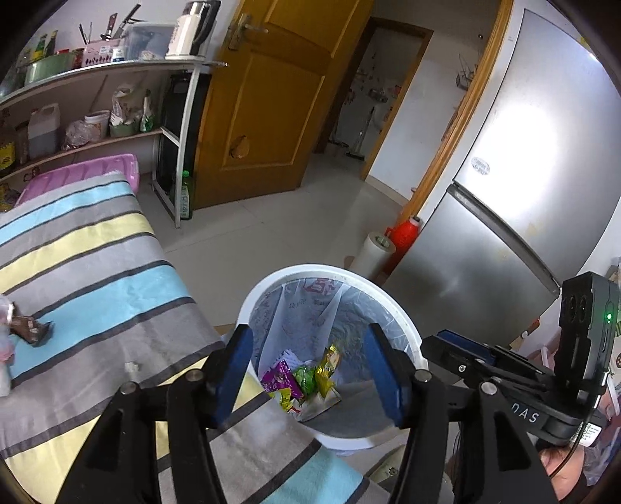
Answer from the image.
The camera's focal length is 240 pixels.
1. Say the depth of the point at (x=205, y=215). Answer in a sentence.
From where the picture was taken, the point at (x=205, y=215) is about 108.8 centimeters away.
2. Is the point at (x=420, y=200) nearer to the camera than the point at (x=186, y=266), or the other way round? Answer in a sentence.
Between the point at (x=186, y=266) and the point at (x=420, y=200), the one that comes first in depth is the point at (x=186, y=266).
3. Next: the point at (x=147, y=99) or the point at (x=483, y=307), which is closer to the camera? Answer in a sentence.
Out of the point at (x=147, y=99) and the point at (x=483, y=307), closest to the camera is the point at (x=483, y=307).
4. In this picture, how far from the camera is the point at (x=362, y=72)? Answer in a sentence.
The point at (x=362, y=72) is at a depth of 230.4 centimeters.
